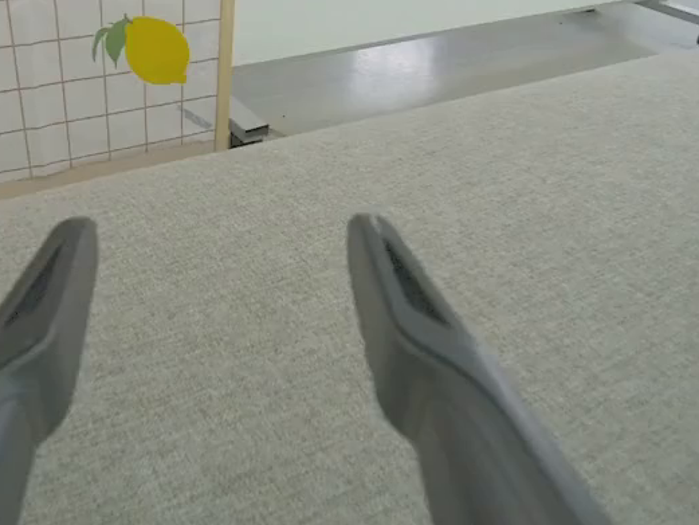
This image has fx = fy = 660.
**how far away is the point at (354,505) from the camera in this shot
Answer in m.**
0.148 metres

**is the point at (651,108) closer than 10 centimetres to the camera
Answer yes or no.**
No

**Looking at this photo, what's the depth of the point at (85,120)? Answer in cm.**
71.3 centimetres

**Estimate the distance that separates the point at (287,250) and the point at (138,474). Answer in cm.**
9.4 centimetres

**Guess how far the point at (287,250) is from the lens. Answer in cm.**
21.7 centimetres

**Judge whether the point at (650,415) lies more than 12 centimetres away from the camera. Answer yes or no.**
Yes

